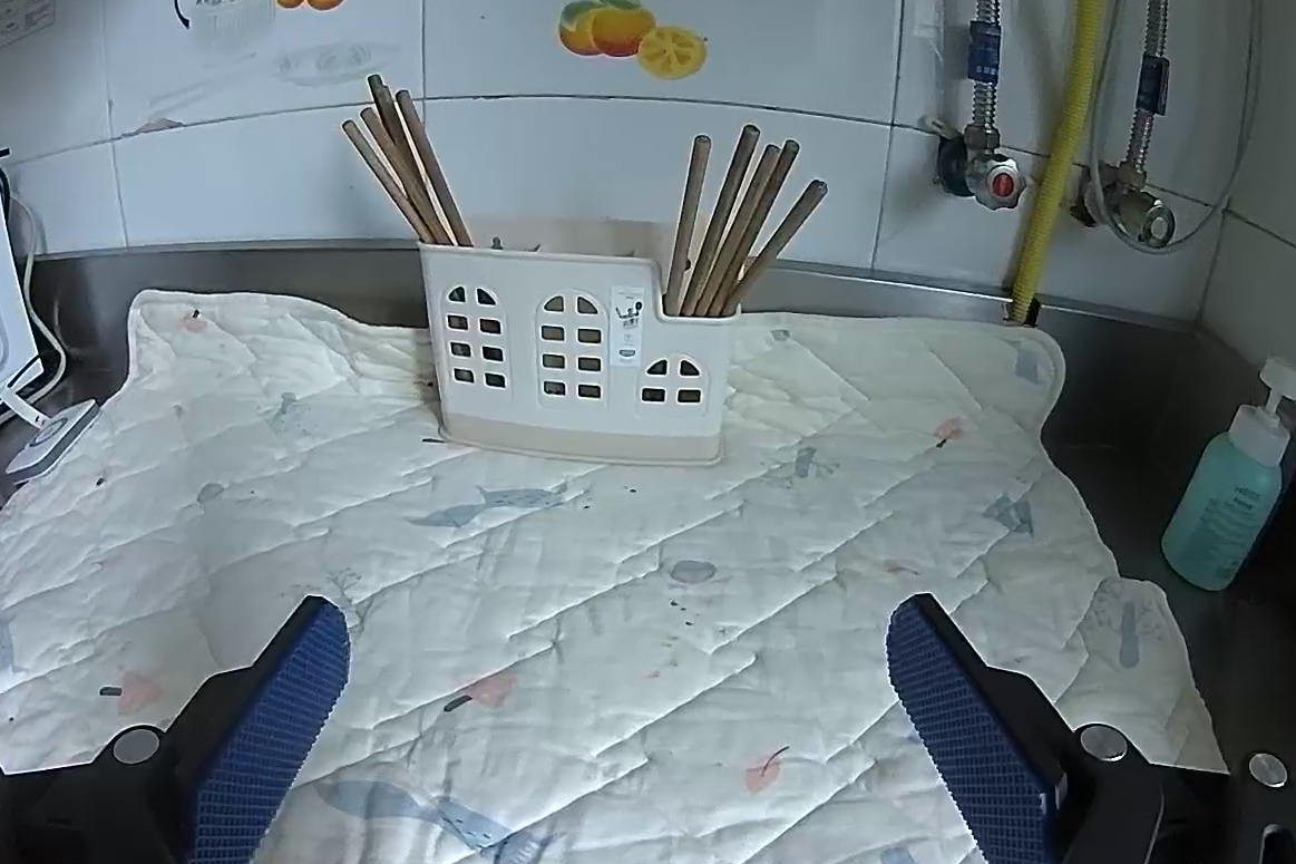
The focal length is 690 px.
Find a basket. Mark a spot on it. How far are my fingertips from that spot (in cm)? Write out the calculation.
Where the fingertips would meet: pixel (618, 601), depth ≈ 12.9 cm
Basket: pixel (562, 355), depth ≈ 41.2 cm
Ahead = object depth - fingertip depth = 41.2 - 12.9 = 28.3 cm
Right of the fingertips ≈ -3.2 cm
Down from the fingertips ≈ -7.0 cm
Straight-line distance = √(ahead² + right² + down²) = √(28.3² + (-3.2)² + (-7.0)²) = 29.3 cm
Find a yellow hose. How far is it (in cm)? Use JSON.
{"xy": [1070, 148], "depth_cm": 37.7}
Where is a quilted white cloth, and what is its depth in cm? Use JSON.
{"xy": [617, 823], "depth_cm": 22.9}
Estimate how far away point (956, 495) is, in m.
0.42
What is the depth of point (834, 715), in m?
0.27
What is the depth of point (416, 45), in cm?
42.4
